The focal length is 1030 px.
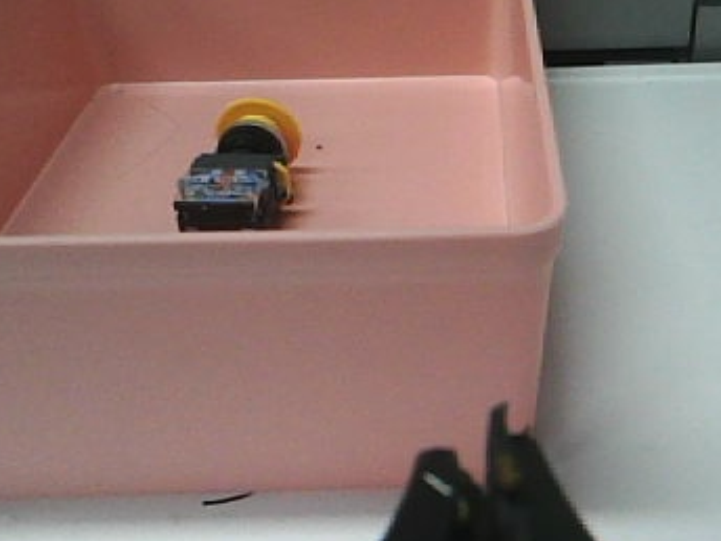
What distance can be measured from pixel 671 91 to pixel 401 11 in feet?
0.495

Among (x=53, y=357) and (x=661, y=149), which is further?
(x=661, y=149)

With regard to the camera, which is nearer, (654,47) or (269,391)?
(269,391)

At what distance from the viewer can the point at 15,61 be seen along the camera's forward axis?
488 mm

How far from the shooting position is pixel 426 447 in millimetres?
307

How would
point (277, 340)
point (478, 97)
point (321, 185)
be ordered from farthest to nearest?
1. point (478, 97)
2. point (321, 185)
3. point (277, 340)

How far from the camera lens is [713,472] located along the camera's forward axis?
0.319 m

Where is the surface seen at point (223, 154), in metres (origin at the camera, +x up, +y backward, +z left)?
(0.049, -0.445, 0.058)

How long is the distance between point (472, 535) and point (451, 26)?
48.1cm

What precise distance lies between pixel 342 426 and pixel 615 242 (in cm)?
17.7

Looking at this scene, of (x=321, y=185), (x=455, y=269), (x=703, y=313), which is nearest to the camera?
(x=455, y=269)

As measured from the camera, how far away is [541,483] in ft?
0.329

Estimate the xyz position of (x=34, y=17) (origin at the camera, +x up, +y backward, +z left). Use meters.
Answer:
(0.120, -0.509, 0.154)

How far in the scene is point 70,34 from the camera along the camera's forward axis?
1.791ft

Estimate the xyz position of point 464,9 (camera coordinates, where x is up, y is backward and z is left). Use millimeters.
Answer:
(138, -541, -55)

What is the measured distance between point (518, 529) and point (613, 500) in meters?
0.236

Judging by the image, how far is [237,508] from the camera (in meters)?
0.323

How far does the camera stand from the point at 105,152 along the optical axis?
0.522m

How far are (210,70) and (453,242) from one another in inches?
13.74

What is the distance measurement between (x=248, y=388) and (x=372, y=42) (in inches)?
12.03

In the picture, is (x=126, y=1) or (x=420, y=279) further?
(x=126, y=1)

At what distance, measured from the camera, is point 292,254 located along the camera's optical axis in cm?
26.5

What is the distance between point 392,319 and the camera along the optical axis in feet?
0.907
